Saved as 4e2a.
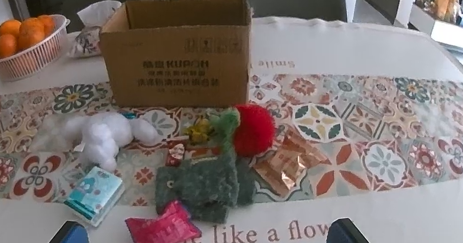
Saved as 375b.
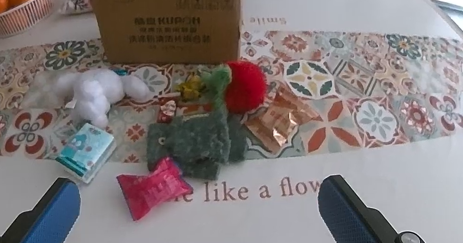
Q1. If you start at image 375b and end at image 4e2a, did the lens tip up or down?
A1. up

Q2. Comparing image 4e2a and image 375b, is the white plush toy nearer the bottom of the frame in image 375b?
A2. no

